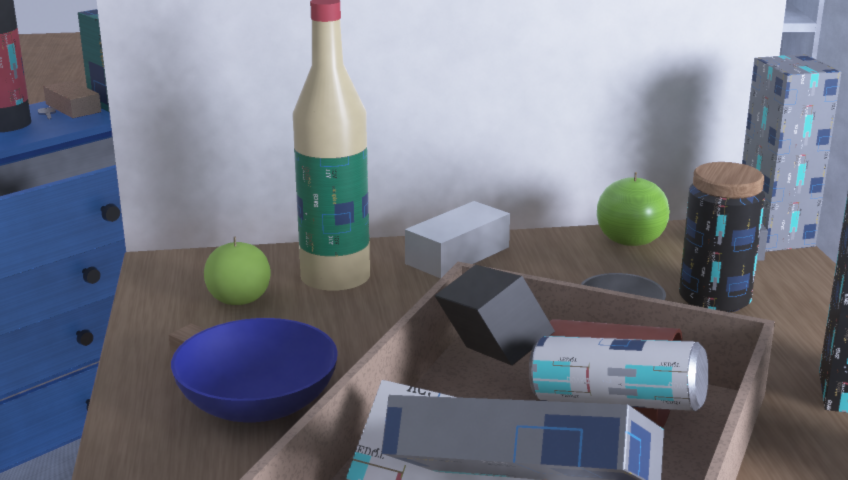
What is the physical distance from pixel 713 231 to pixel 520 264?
23.4 centimetres

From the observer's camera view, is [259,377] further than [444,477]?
Yes

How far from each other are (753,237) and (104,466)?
0.652m

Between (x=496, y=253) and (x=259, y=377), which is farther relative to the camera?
(x=496, y=253)

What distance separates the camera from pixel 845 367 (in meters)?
0.990

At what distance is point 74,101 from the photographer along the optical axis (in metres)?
1.875

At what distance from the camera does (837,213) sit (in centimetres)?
204.9

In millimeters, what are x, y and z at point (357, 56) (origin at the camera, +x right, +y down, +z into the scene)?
(-78, -216, 1352)

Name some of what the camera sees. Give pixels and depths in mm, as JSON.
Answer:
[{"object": "can", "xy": [620, 372], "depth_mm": 890}, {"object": "block", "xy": [494, 313], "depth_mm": 951}]

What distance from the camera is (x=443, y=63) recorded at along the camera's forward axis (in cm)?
137.0

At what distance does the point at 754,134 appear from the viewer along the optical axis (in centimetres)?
131.3

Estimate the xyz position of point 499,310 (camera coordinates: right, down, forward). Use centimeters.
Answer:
(6.3, 5.8, 95.3)

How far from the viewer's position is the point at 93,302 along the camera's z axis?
1860mm

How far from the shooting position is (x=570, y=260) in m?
1.296

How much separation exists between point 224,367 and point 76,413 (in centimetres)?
101.2

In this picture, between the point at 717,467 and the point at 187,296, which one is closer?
the point at 717,467

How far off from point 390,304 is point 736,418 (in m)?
0.435

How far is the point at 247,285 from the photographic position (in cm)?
116.6
